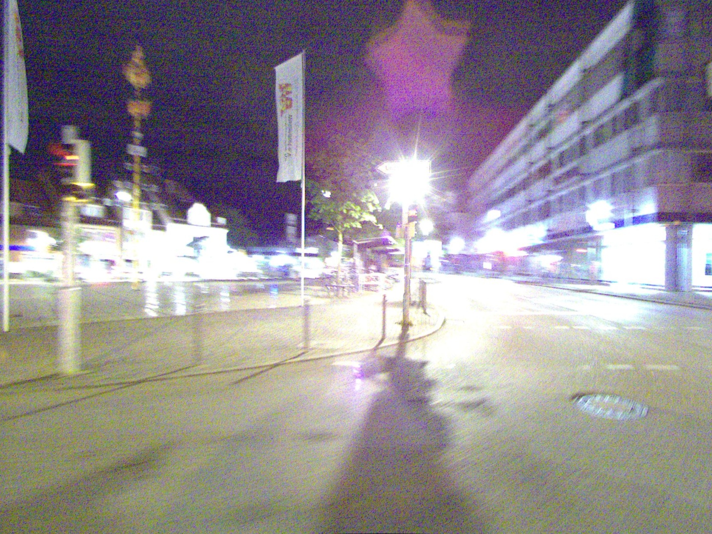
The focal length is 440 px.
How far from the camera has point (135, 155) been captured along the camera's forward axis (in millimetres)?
26662

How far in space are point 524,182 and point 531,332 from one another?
35871 millimetres

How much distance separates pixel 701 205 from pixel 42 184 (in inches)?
2469

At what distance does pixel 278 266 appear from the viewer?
1584 inches

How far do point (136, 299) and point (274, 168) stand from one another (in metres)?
6.59

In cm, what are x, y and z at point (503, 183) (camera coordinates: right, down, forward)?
(1785, -964, 5186)

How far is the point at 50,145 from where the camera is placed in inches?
249

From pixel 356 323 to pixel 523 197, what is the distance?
36248 millimetres

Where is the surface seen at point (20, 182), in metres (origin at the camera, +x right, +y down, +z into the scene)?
(-37.07, -9.00, 51.20)

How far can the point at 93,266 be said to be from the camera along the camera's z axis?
54508 millimetres

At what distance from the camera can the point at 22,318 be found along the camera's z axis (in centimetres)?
1083

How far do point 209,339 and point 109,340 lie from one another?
172 centimetres

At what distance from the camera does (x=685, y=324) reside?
33.0ft

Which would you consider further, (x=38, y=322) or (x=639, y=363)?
(x=38, y=322)

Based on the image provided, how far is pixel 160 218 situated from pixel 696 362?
2545 inches

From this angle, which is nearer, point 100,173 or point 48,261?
point 48,261

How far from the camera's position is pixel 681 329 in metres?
9.31

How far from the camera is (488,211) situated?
57654 mm

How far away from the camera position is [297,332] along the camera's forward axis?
9.11 meters

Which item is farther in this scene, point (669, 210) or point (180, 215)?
point (180, 215)

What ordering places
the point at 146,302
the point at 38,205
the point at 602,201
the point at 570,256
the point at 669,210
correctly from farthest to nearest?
1. the point at 38,205
2. the point at 570,256
3. the point at 602,201
4. the point at 669,210
5. the point at 146,302

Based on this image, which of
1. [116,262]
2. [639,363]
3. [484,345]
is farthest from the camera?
[116,262]

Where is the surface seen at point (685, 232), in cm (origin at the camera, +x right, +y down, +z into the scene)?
(1760, -181, 2236)
